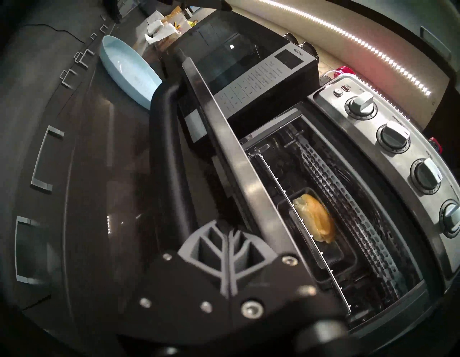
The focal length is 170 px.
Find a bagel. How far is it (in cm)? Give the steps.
Location: (315, 224)
Opposite edges: (302, 194), (331, 242)
Size in the image = √((331 - 302)² + (242 - 194)²) = 56 px
Actual size ≈ 9.3 cm
Depth = focal length · actual size / size in the image = 170 · 9.3 / 56 = 28.2 cm
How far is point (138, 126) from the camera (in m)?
0.235
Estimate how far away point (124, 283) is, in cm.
10.5
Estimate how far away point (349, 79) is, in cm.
27.6
